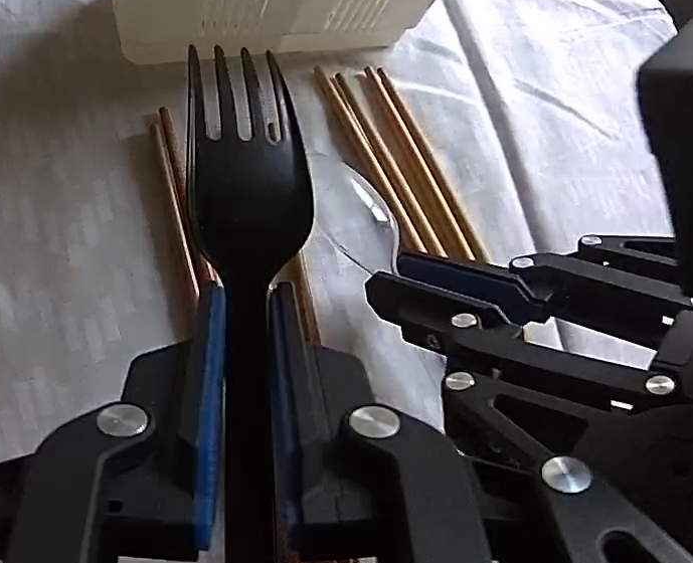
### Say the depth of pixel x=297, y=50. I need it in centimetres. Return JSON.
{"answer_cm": 25.6}

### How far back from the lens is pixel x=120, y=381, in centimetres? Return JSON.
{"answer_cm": 19.9}

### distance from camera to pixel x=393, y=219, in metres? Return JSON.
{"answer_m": 0.253}

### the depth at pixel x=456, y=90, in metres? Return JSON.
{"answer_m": 0.285}

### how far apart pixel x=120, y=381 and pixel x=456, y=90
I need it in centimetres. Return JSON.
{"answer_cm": 19.9}

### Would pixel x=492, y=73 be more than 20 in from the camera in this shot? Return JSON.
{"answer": false}

